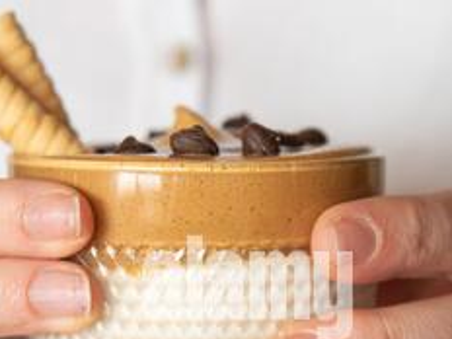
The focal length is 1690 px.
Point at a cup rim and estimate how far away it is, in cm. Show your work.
Position in the image: (201, 162)
Edge pixels: (10, 162), (380, 158)
Span in the image = √((380 - 10)² + (162 - 158)²) = 370 px
True span ≈ 8.0 cm
Distance from the camera = focal length × true span / span in the image = 1690 × 8.0 / 370 = 36.5 cm
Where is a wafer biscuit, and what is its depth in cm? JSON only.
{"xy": [22, 61], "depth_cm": 40.2}
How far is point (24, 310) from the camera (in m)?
0.370
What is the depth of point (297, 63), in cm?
53.4
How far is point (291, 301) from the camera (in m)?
0.375
